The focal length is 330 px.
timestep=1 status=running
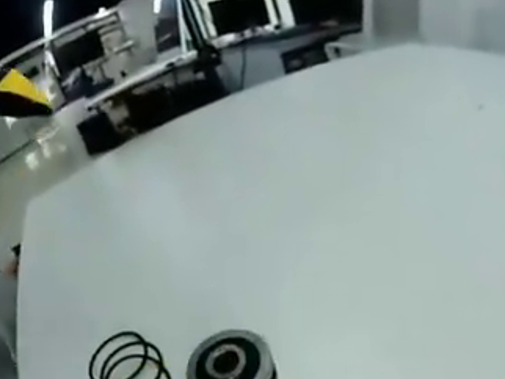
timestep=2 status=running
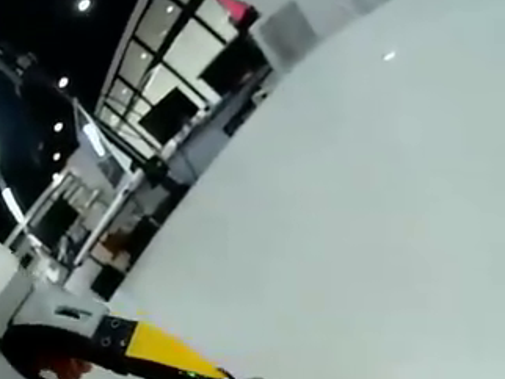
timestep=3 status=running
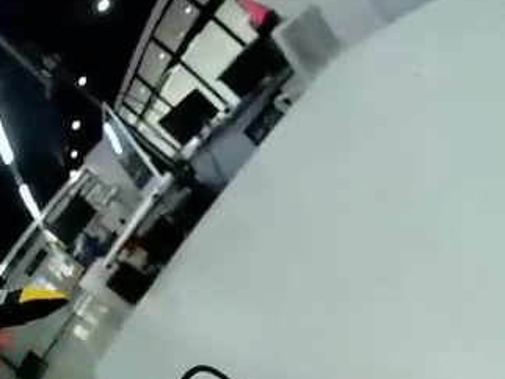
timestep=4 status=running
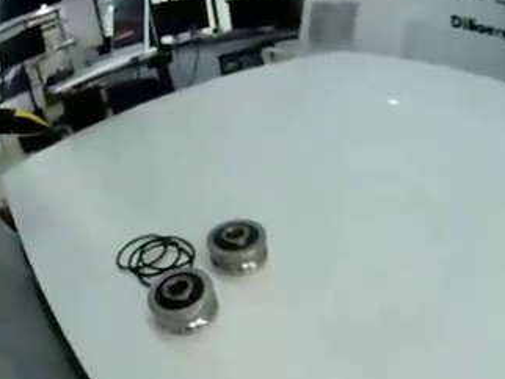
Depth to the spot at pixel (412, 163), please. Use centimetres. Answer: 34.3
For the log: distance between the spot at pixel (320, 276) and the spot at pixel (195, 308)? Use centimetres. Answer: 8.7
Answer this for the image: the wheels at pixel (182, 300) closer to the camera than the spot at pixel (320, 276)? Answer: Yes.
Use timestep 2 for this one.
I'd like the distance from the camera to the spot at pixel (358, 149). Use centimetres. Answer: 28.1
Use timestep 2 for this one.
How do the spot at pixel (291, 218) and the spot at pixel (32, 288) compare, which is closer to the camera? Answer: spot at pixel (32, 288)
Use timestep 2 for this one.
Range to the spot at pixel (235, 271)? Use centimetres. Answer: 27.7
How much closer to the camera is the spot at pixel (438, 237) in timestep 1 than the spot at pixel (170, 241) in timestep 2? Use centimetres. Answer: 33.7
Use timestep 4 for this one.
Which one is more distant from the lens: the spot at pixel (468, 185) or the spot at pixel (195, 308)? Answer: spot at pixel (468, 185)
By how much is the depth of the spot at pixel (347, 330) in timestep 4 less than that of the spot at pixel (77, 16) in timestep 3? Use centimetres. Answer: 249.7
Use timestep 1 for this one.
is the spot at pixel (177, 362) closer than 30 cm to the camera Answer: Yes.
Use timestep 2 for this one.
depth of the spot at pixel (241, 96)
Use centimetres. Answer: 226.1
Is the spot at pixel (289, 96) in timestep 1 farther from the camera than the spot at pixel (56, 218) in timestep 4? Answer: Yes.
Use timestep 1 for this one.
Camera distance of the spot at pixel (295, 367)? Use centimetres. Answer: 14.5
